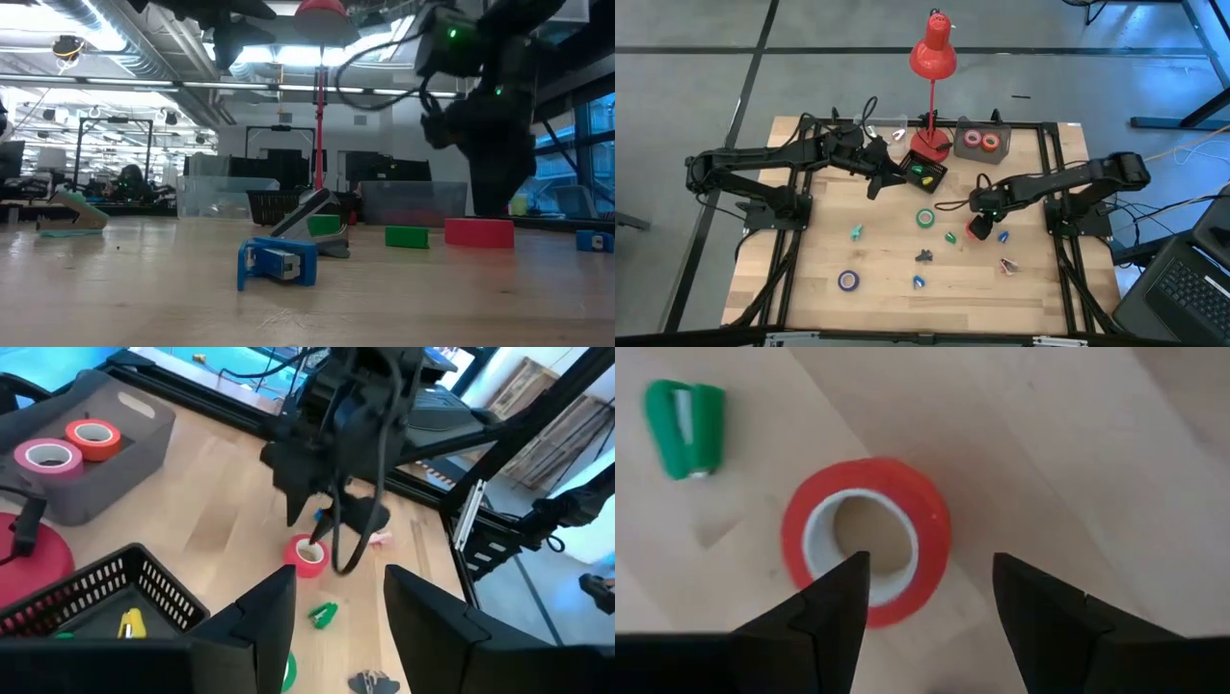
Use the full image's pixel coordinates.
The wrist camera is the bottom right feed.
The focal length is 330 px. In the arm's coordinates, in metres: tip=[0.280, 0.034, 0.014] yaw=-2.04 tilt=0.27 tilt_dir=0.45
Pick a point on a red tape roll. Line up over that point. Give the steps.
Red tape roll: pixel (867, 541)
Spot straight below the gripper: (938, 561)
Gap right in the picture ~ -0.034 m
Gap up in the picture ~ -0.002 m
Picture right, in the arm's axes = (cos(yaw), sin(yaw)) = (cos(-2.04), sin(-2.04)) = (-0.452, -0.892)
Picture up, in the arm's axes = (-sin(yaw), cos(yaw)) = (0.892, -0.452)
Move = gap right * picture right + gap up * picture up = -0.034 * (-0.452, -0.892) + (-0.002) * (0.892, -0.452) = (0.014, 0.031) m
Goal = tip + move = (0.280, 0.034) + (0.014, 0.031) = (0.294, 0.065) m
Length of the move = sqrt(0.014**2 + 0.031**2) = 0.034 m
Lined up before moving (within 0.02 m)? 0.034 >= 0.02, so no
